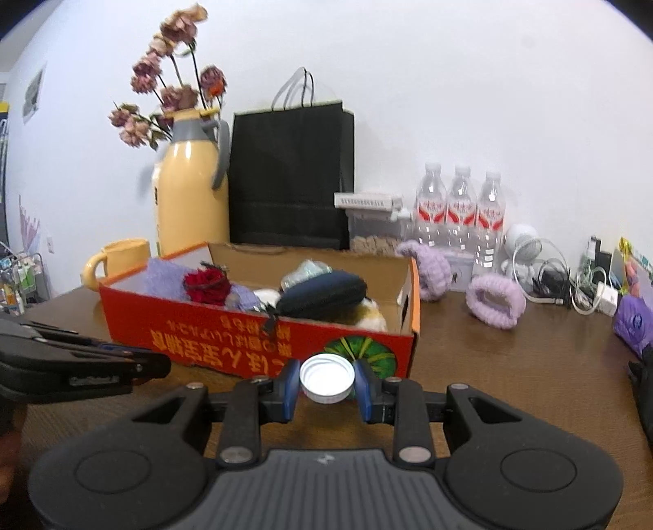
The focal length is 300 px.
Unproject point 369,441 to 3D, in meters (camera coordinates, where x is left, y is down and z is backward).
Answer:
(-0.030, 0.104, -0.195)

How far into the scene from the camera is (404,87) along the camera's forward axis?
52.6cm

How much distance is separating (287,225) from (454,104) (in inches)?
17.44

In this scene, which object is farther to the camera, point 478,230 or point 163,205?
point 478,230

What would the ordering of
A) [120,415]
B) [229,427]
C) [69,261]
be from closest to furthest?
[229,427], [120,415], [69,261]

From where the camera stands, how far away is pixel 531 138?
18.82 inches

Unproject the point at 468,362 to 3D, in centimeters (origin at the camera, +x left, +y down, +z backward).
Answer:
(-15.0, 7.2, -29.1)

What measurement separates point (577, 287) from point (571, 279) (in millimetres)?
24

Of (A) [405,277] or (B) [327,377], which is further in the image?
(A) [405,277]

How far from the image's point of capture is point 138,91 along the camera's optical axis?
1.655 ft

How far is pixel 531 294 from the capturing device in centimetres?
51.2

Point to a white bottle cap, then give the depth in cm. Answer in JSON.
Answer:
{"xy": [326, 377], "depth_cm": 13.4}

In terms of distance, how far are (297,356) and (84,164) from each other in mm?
1327

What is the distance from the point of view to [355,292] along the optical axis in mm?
215

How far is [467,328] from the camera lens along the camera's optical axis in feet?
1.208

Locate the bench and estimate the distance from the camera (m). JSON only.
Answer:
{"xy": [510, 366], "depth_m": 0.279}

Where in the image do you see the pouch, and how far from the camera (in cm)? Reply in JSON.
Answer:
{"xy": [321, 292], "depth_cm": 21.1}

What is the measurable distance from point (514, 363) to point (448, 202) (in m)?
0.374

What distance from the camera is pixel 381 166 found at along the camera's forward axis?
0.605 metres

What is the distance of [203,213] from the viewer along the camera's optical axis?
0.490m
